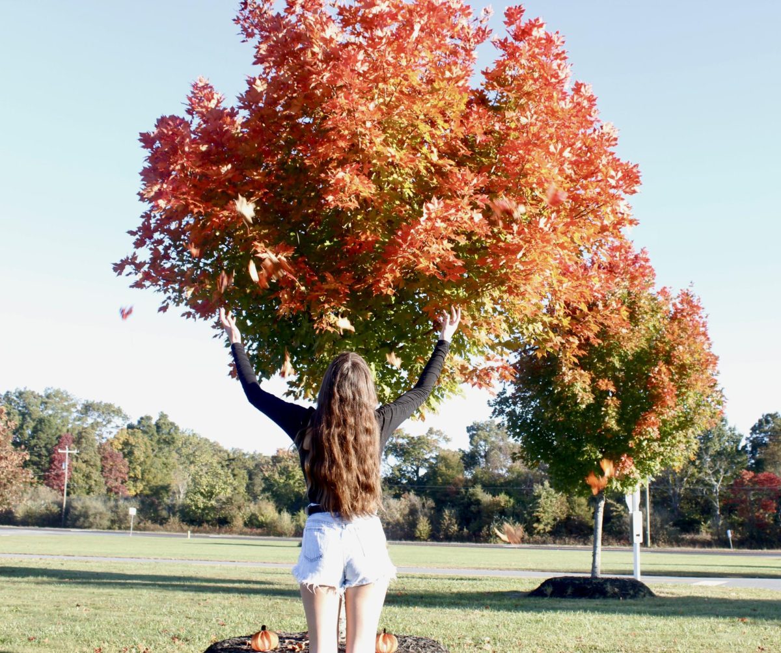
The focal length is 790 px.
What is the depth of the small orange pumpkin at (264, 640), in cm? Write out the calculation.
Opposite edges: (249, 641), (279, 641)
Real span ≈ 21.9 cm
Apparent span = 279 - 249 = 30 px
Depth = focal length · real span / apparent span = 790 · 21.9 / 30 = 576.7 cm
